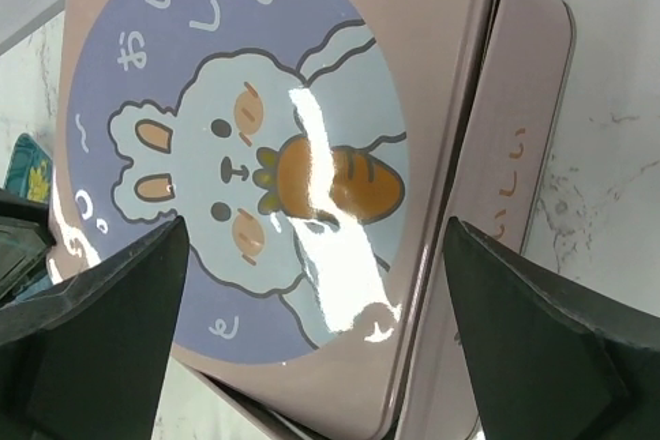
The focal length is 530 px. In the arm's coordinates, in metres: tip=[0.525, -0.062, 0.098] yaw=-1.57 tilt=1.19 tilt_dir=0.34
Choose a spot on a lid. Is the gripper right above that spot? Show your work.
Lid: at (270, 64)
Where the gripper would land: (358, 237)
Offset right in the image ≈ -0.022 m
Offset up in the image ≈ 0.057 m
Image right, in the arm's axes = (cos(yaw), sin(yaw)) = (cos(-1.57), sin(-1.57)) = (0.001, -1.000)
Image up, in the arm's axes = (-sin(yaw), cos(yaw)) = (1.000, 0.001)
Move = offset right × image right + offset up × image up = -0.022 × (0.001, -1.000) + 0.057 × (1.000, 0.001) = (0.057, 0.022) m
Target = tip + move = (0.525, -0.062) + (0.057, 0.022) = (0.582, -0.040) m
Distance to move = √(0.057² + 0.022²) = 0.061 m
Lined up (within 0.02 m)? 0.061 ≥ 0.02, so no
